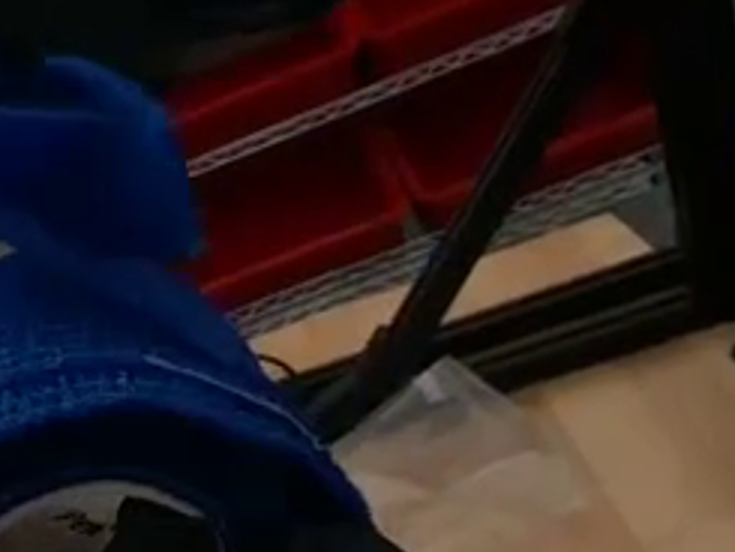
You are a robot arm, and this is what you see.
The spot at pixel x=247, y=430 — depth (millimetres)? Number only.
89
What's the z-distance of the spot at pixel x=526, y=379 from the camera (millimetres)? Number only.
626
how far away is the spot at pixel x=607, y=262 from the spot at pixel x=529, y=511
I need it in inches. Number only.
9
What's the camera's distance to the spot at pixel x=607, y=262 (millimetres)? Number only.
714
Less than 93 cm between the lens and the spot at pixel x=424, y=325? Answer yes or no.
Yes
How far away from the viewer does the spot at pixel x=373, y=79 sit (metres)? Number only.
1.94
